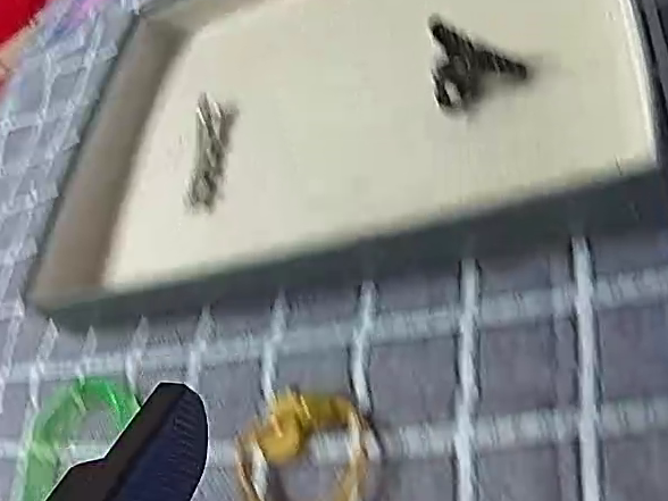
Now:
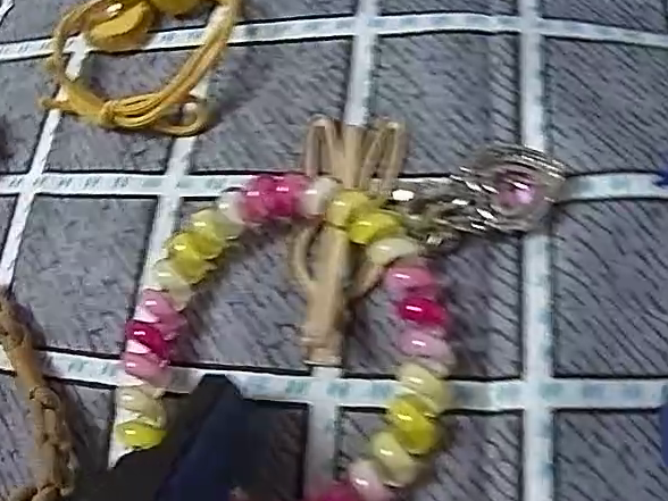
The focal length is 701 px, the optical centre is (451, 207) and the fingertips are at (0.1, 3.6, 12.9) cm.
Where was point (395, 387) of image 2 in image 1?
out of view
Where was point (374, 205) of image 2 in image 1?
out of view
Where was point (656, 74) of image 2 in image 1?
out of view
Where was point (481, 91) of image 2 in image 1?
[553, 487]
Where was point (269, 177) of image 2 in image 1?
out of view
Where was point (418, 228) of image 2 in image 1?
out of view
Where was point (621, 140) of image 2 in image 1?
out of view
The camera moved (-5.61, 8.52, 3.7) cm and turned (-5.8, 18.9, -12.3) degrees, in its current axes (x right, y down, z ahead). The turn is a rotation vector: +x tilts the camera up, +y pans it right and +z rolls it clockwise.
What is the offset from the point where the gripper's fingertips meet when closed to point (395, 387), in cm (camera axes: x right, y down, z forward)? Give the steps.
Match in image 1: out of view, so can't triangulate
Depth by eye ≈ 12.4 cm
Right of the camera = (x - centre x) * depth / focal length = (395 - 451) * 12.4 / 701 = -1.0 cm
Down from the camera = (y - centre y) * depth / focal length = (387 - 207) * 12.4 / 701 = 3.2 cm
Offset = (right, down, depth) - fingertips = (-1.0, 3.2, 12.4) - (0.1, 3.6, 12.9) = (-1.1, -0.4, -0.5) cm
Would the fingertips close on that exact spot? yes
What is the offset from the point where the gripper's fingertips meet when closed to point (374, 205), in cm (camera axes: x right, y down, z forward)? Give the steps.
Match in image 1: out of view, so can't triangulate
Depth by eye ≈ 13.5 cm
Right of the camera = (x - centre x) * depth / focal length = (374 - 451) * 13.5 / 701 = -1.5 cm
Down from the camera = (y - centre y) * depth / focal length = (205 - 207) * 13.5 / 701 = 0.0 cm
Offset = (right, down, depth) - fingertips = (-1.5, 0.0, 13.5) - (0.1, 3.6, 12.9) = (-1.6, -3.6, 0.6) cm
Would the fingertips close on that exact spot? no
